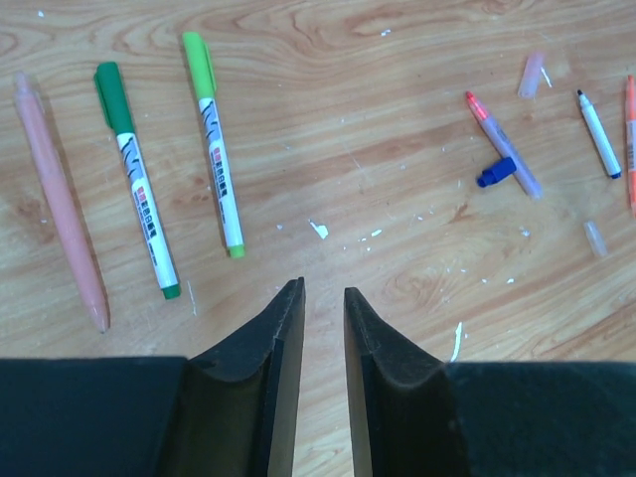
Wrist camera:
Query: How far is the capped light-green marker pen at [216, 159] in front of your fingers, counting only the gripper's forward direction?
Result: about 108 millimetres
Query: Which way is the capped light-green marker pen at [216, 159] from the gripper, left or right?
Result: left
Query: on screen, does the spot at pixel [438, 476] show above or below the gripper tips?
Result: below
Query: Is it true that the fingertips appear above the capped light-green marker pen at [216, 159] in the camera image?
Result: no
